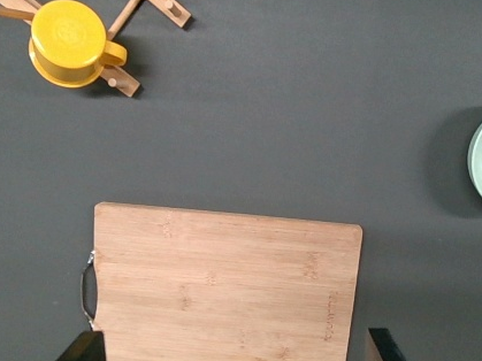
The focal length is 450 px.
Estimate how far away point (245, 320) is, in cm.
57.0
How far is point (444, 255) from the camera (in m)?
0.561
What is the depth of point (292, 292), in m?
0.561
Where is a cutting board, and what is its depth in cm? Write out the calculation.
Location: (232, 302)
Edge pixels: (98, 290), (351, 313)
Size in pixels = sqrt((351 - 98)^2 + (313 - 290)^2) = 254 px
Actual size: about 32.4 cm
Depth = focal length * actual size / size in pixels = 450 * 32.4 / 254 = 57.4 cm
